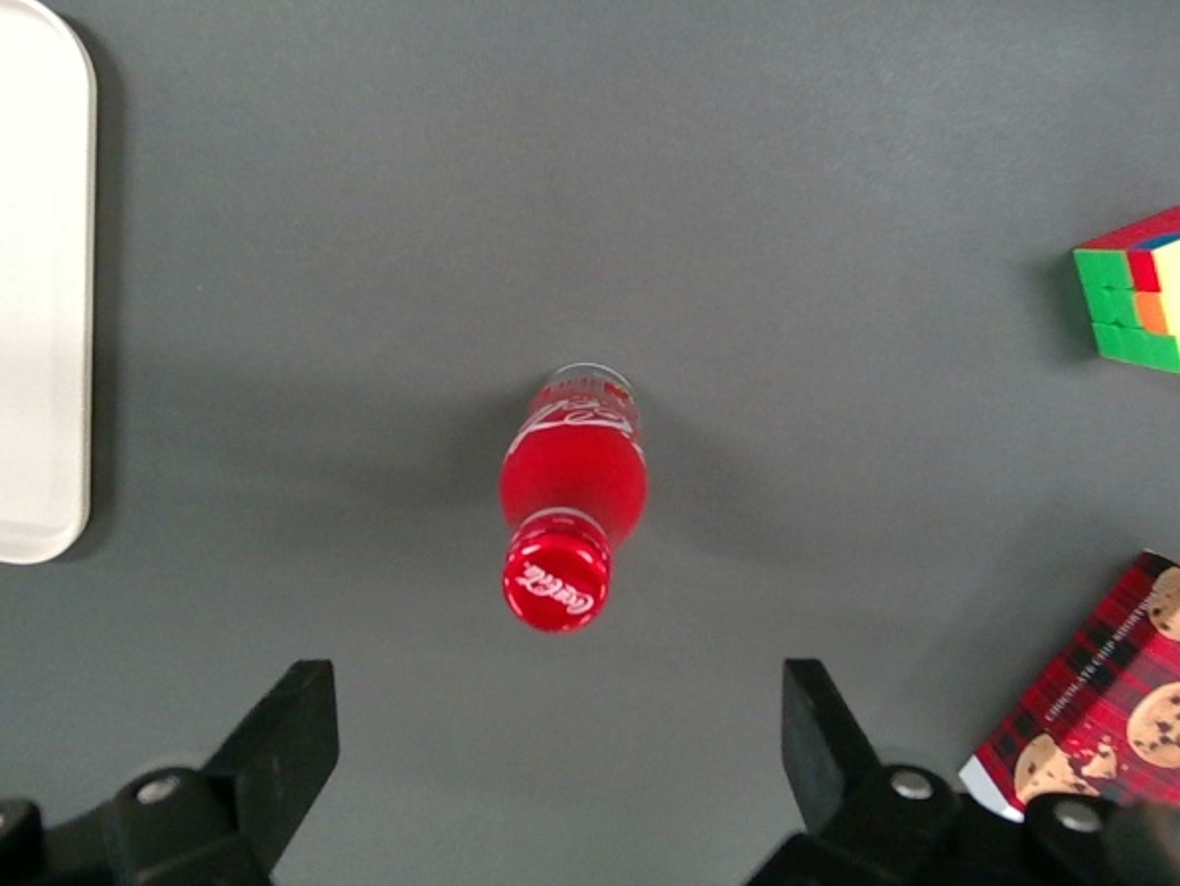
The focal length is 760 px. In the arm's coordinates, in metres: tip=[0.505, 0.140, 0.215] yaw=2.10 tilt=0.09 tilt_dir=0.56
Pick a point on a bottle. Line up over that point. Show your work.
Bottle: pixel (575, 466)
Where the gripper would land: (561, 585)
Gap right in the picture ≈ 0.003 m
Gap up in the picture ≈ 0.017 m
Picture right, in the arm's axes = (cos(yaw), sin(yaw)) = (cos(2.10), sin(2.10)) = (-0.505, 0.863)
Picture up, in the arm's axes = (-sin(yaw), cos(yaw)) = (-0.863, -0.505)
Move = gap right × picture right + gap up × picture up = 0.003 × (-0.505, 0.863) + 0.017 × (-0.863, -0.505) = (-0.016, -0.006) m
Target = tip + move = (0.505, 0.140) + (-0.016, -0.006) = (0.489, 0.134) m
Distance to move = √((-0.016)² + (-0.006)²) = 0.017 m
Lined up already (within 0.02 m)? 0.017 < 0.02, so yes
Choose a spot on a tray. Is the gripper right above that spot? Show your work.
Tray: pixel (26, 91)
Where the gripper would land: (561, 585)
Gap right in the picture ≈ -0.242 m
Gap up in the picture ≈ 0.159 m
Picture right, in the arm's axes = (cos(yaw), sin(yaw)) = (cos(2.10), sin(2.10)) = (-0.505, 0.863)
Picture up, in the arm's axes = (-sin(yaw), cos(yaw)) = (-0.863, -0.505)
Move = gap right × picture right + gap up × picture up = -0.242 × (-0.505, 0.863) + 0.159 × (-0.863, -0.505) = (-0.015, -0.289) m
Target = tip + move = (0.505, 0.140) + (-0.015, -0.289) = (0.490, -0.149) m
Distance to move = √((-0.015)² + (-0.289)²) = 0.289 m
Lined up (within 0.02 m)? 0.289 ≥ 0.02, so no
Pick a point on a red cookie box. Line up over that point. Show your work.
Red cookie box: pixel (1117, 719)
Where the gripper would land: (561, 585)
Gap right in the picture ≈ 0.261 m
Gap up in the picture ≈ -0.147 m
Picture right, in the arm's axes = (cos(yaw), sin(yaw)) = (cos(2.10), sin(2.10)) = (-0.505, 0.863)
Picture up, in the arm's axes = (-sin(yaw), cos(yaw)) = (-0.863, -0.505)
Move = gap right × picture right + gap up × picture up = 0.261 × (-0.505, 0.863) + (-0.147) × (-0.863, -0.505) = (-0.005, 0.299) m
Target = tip + move = (0.505, 0.140) + (-0.005, 0.299) = (0.500, 0.439) m
Distance to move = √((-0.005)² + 0.299²) = 0.299 m
Lined up already (within 0.02 m)? 0.299 ≥ 0.02, so no
